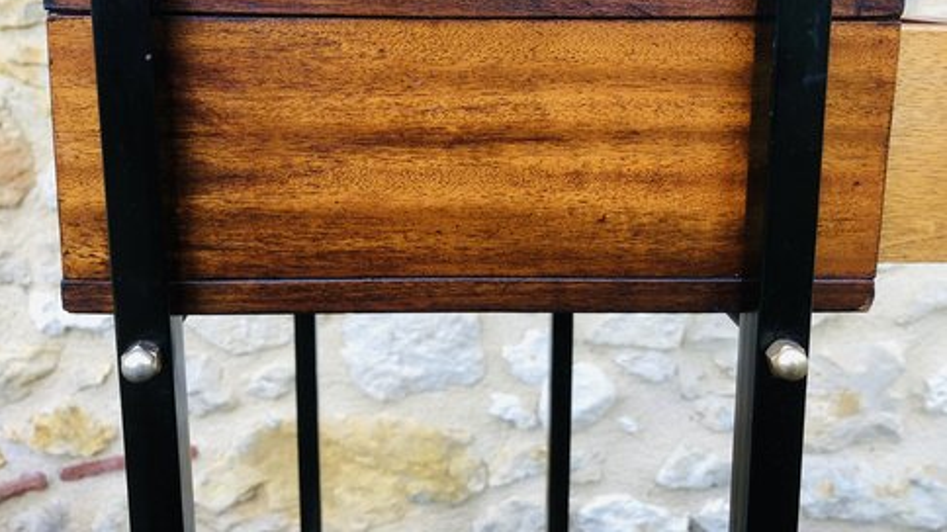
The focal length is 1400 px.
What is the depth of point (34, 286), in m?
1.232
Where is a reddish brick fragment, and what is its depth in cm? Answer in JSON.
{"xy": [10, 489], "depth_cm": 126.1}
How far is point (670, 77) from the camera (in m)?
0.646
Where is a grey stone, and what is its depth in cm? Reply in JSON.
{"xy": [411, 353], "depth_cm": 127.1}
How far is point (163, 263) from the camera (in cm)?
65.0
